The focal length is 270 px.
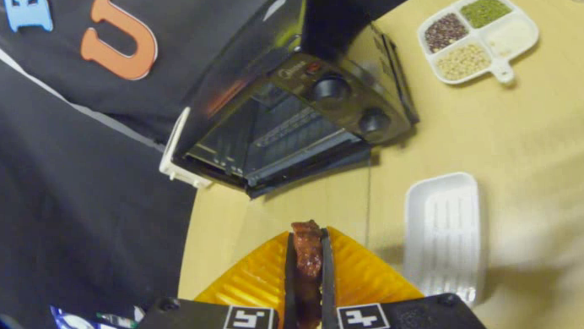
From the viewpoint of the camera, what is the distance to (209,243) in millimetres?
668

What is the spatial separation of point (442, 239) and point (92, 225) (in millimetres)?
1066

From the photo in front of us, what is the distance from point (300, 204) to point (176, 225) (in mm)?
741

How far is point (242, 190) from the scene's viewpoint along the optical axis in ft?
1.66

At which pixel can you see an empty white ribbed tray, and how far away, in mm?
[444,231], 233 mm

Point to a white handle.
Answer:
[172,165]

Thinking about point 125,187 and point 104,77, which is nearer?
point 104,77

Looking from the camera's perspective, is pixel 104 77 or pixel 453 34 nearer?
pixel 453 34

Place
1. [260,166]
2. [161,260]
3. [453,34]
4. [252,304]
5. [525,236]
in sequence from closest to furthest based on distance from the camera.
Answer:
[252,304], [525,236], [453,34], [260,166], [161,260]

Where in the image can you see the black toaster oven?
(302, 104)

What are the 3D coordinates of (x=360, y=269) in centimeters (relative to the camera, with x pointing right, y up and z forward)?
(2.8, -5.2, 10.5)

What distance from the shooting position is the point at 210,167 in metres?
0.46

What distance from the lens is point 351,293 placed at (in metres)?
0.09

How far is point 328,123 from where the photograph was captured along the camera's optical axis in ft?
1.28

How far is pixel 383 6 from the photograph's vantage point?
509 mm

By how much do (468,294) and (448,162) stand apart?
0.17m

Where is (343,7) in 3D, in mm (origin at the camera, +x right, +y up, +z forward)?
(69, 243, 307)

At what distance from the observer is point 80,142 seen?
84.7cm

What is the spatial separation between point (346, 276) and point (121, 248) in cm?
103.3

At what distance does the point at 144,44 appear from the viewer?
657 millimetres
